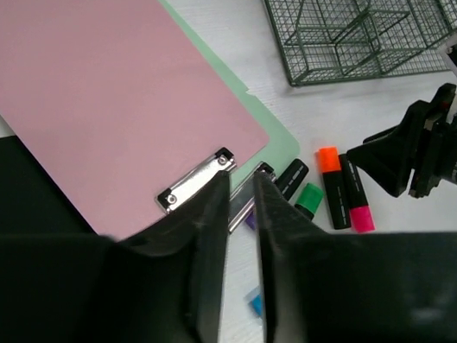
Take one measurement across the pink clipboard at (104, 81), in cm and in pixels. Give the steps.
Physical size ~ 21.6 cm
Edges: (26, 146), (175, 25)
Size in pixels = sqrt((175 - 26)**2 + (146 - 25)**2) = 192 px
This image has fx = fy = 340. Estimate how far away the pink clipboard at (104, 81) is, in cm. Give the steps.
Distance from the camera = focal length * physical size / size in pixels = 340 * 21.6 / 192 = 38.3 cm
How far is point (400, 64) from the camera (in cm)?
50.8
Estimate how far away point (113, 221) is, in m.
0.325
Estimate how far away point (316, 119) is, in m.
0.466
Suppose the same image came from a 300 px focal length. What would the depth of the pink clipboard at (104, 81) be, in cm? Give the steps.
Distance from the camera = focal length * physical size / size in pixels = 300 * 21.6 / 192 = 33.8 cm
